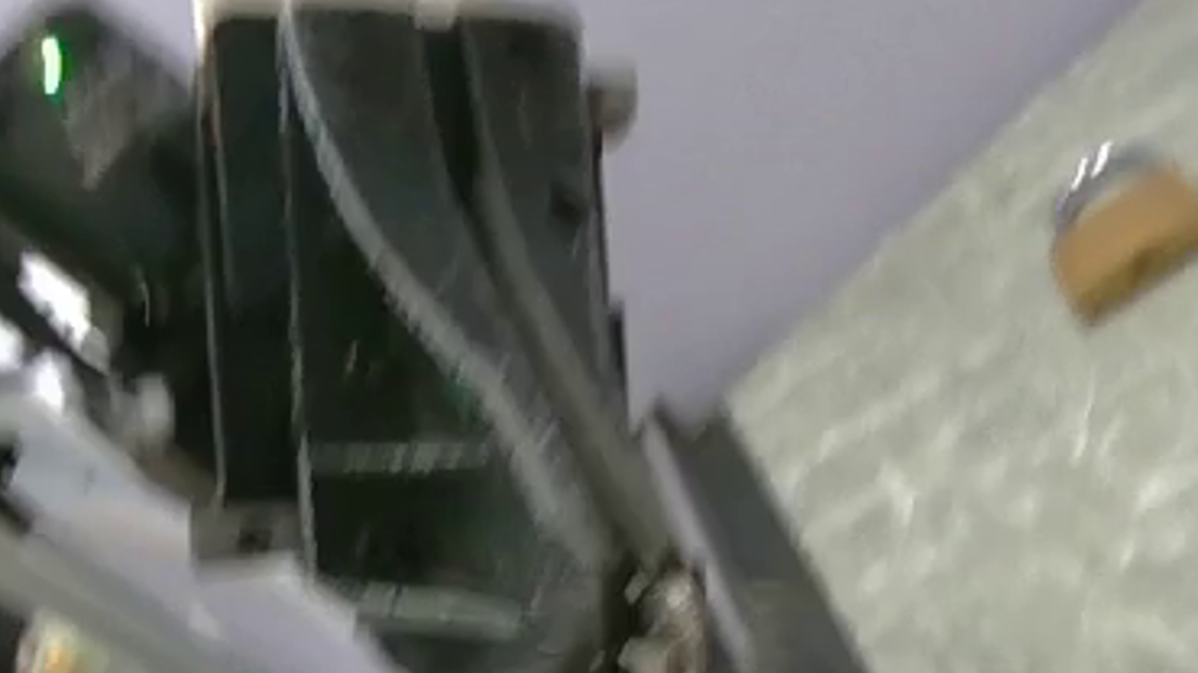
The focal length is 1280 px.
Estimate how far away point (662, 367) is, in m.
0.768
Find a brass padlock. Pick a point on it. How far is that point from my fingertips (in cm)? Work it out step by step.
Where the fingertips would meet: at (670, 607), depth: about 14.9 cm
Brass padlock: at (1134, 215), depth: about 53.8 cm
Ahead = object depth - fingertip depth = 53.8 - 14.9 = 38.9 cm
Right of the fingertips: about 18.2 cm
Down from the fingertips: about -11.8 cm
Total distance = sqrt(ahead^2 + right^2 + down^2) = sqrt(38.9^2 + 18.2^2 + (-11.8)^2) = 44.5 cm
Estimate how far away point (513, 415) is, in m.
0.170
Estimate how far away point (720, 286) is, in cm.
75.3
